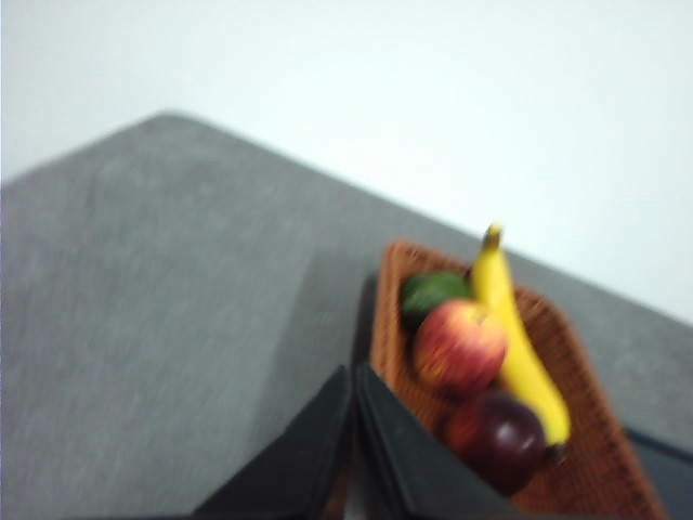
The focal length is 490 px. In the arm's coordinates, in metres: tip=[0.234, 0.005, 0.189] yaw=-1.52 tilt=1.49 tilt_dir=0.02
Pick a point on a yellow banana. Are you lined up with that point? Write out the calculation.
Yellow banana: at (519, 347)
Spot straight below the gripper: below the image
Offset right in the image: about 0.187 m
Offset up in the image: about 0.245 m
Image right, in the arm's axes = (cos(yaw), sin(yaw)) = (cos(-1.52), sin(-1.52)) = (0.051, -0.999)
Image up, in the arm's axes = (-sin(yaw), cos(yaw)) = (0.999, 0.051)
Move = offset right * image right + offset up * image up = 0.187 * (0.051, -0.999) + 0.245 * (0.999, 0.051) = (0.254, -0.174) m
Goal = tip + move = (0.234, 0.005) + (0.254, -0.174) = (0.488, -0.169) m
Length of the move = sqrt(0.254^2 + (-0.174)^2) = 0.308 m
Lined up (within 0.02 m)? 0.308 >= 0.02, so no
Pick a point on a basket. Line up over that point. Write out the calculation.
Basket: at (606, 467)
Spot straight below the gripper: below the image
Offset right in the image: about 0.229 m
Offset up in the image: about 0.147 m
Image right, in the arm's axes = (cos(yaw), sin(yaw)) = (cos(-1.52), sin(-1.52)) = (0.051, -0.999)
Image up, in the arm's axes = (-sin(yaw), cos(yaw)) = (0.999, 0.051)
Move = offset right * image right + offset up * image up = 0.229 * (0.051, -0.999) + 0.147 * (0.999, 0.051) = (0.159, -0.221) m
Goal = tip + move = (0.234, 0.005) + (0.159, -0.221) = (0.393, -0.216) m
Length of the move = sqrt(0.159^2 + (-0.221)^2) = 0.272 m
Lined up before moving (within 0.02 m)? 0.272 >= 0.02, so no
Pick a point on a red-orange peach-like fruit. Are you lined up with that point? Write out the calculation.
Red-orange peach-like fruit: at (458, 347)
Spot straight below the gripper: below the image
Offset right in the image: about 0.117 m
Offset up in the image: about 0.200 m
Image right, in the arm's axes = (cos(yaw), sin(yaw)) = (cos(-1.52), sin(-1.52)) = (0.051, -0.999)
Image up, in the arm's axes = (-sin(yaw), cos(yaw)) = (0.999, 0.051)
Move = offset right * image right + offset up * image up = 0.117 * (0.051, -0.999) + 0.200 * (0.999, 0.051) = (0.206, -0.107) m
Goal = tip + move = (0.234, 0.005) + (0.206, -0.107) = (0.440, -0.102) m
Length of the move = sqrt(0.206^2 + (-0.107)^2) = 0.232 m
Lined up (within 0.02 m)? 0.232 >= 0.02, so no
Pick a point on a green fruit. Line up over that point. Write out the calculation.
Green fruit: at (432, 296)
Spot straight below the gripper: below the image
Offset right in the image: about 0.108 m
Offset up in the image: about 0.271 m
Image right, in the arm's axes = (cos(yaw), sin(yaw)) = (cos(-1.52), sin(-1.52)) = (0.051, -0.999)
Image up, in the arm's axes = (-sin(yaw), cos(yaw)) = (0.999, 0.051)
Move = offset right * image right + offset up * image up = 0.108 * (0.051, -0.999) + 0.271 * (0.999, 0.051) = (0.276, -0.094) m
Goal = tip + move = (0.234, 0.005) + (0.276, -0.094) = (0.510, -0.089) m
Length of the move = sqrt(0.276^2 + (-0.094)^2) = 0.292 m
Lined up before moving (within 0.02 m)? 0.292 >= 0.02, so no
